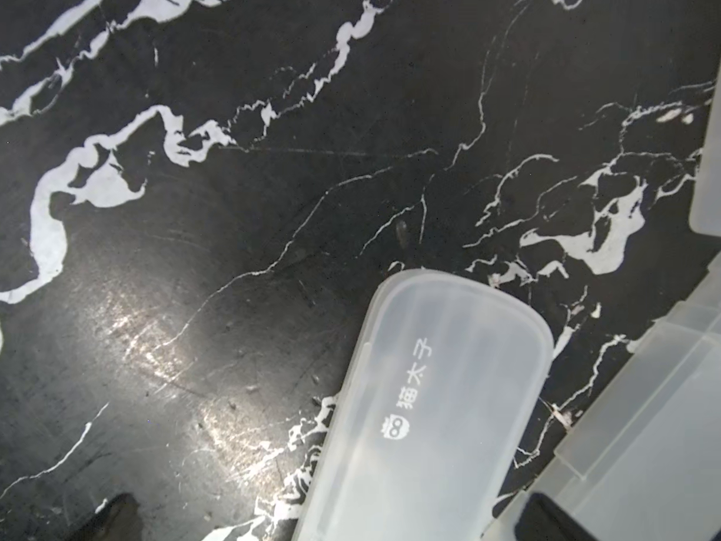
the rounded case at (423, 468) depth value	15.5 centimeters.
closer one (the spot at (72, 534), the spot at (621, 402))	The spot at (72, 534).
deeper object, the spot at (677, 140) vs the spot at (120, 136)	The spot at (677, 140).
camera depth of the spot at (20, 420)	13.4 centimeters.
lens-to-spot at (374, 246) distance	15.3 centimeters.
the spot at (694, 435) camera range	17.1 centimeters.
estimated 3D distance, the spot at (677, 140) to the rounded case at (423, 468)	16.2 centimeters.
